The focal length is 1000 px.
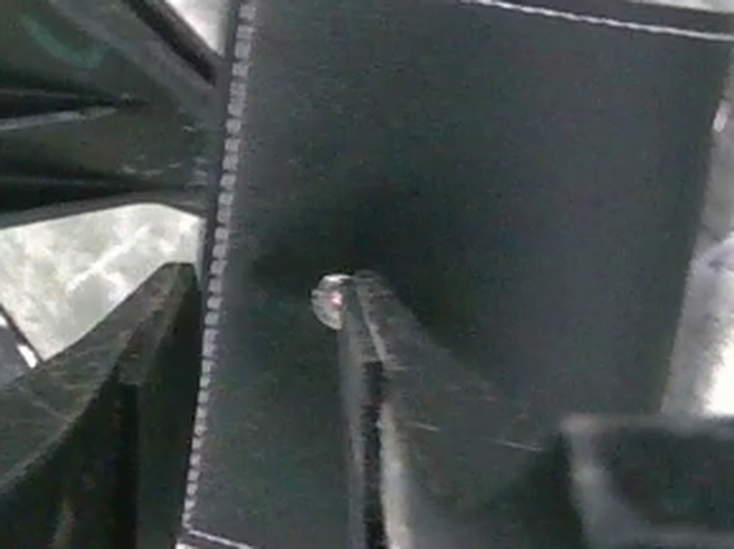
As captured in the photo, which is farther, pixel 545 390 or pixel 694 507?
pixel 545 390

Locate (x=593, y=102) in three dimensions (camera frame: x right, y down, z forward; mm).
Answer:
(34, -26, 150)

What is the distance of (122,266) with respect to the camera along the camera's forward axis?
28.3 cm

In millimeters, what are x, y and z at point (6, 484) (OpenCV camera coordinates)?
(-24, 14, 67)

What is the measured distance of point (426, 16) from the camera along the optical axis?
0.477ft

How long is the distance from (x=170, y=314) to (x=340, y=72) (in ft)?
0.154

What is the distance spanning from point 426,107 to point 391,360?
0.059m

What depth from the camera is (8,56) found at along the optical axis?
6.71 inches

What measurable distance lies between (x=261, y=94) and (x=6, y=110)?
0.057 m

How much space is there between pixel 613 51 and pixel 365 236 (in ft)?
0.153

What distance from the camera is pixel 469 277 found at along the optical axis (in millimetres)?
161

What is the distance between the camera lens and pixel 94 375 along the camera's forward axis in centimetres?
9.9

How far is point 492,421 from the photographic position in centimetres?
8.8

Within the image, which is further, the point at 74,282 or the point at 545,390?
the point at 74,282

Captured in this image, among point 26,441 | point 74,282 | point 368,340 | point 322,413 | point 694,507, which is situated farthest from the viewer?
point 74,282

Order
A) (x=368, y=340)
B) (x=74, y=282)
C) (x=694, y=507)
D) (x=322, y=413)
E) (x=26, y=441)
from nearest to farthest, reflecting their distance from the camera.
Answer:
(x=694, y=507)
(x=26, y=441)
(x=368, y=340)
(x=322, y=413)
(x=74, y=282)

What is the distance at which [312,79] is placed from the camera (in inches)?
5.76

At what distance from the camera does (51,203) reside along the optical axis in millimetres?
190

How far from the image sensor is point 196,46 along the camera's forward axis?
19.4 cm

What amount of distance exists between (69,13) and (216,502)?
87 mm

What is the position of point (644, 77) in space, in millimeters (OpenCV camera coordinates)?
(41, -29, 148)

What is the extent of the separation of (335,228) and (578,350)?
0.044 meters

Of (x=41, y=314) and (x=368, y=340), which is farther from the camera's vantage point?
(x=41, y=314)
